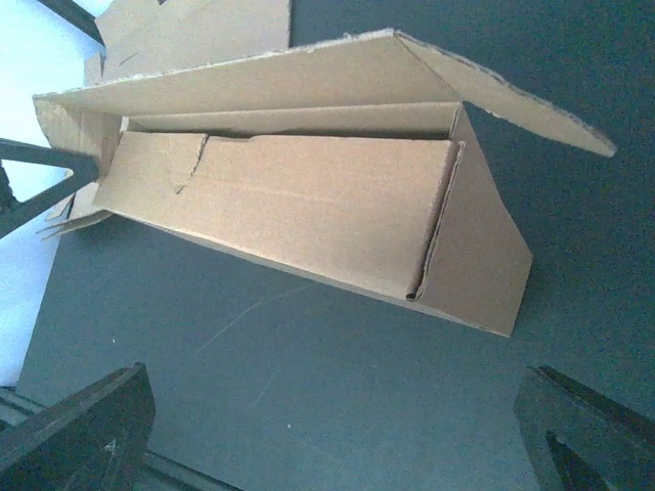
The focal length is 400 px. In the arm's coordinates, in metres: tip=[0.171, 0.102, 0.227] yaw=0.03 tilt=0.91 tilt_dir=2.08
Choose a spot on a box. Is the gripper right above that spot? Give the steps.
Box: at (372, 153)
Going straight down, the gripper lands at: (499, 383)
Offset right in the image ≈ -0.004 m
Offset up in the image ≈ 0.084 m
Image right, in the arm's axes = (cos(yaw), sin(yaw)) = (cos(0.03), sin(0.03)) = (1.000, 0.030)
Image up, in the arm's axes = (-sin(yaw), cos(yaw)) = (-0.030, 1.000)
Move = offset right · image right + offset up · image up = -0.004 · (1.000, 0.030) + 0.084 · (-0.030, 1.000) = (-0.007, 0.084) m
New position = tip + move = (0.171, 0.102) + (-0.007, 0.084) = (0.164, 0.186) m
Length of the move = √((-0.007)² + 0.084²) = 0.084 m
Lined up (within 0.02 m)? 0.084 ≥ 0.02, so no
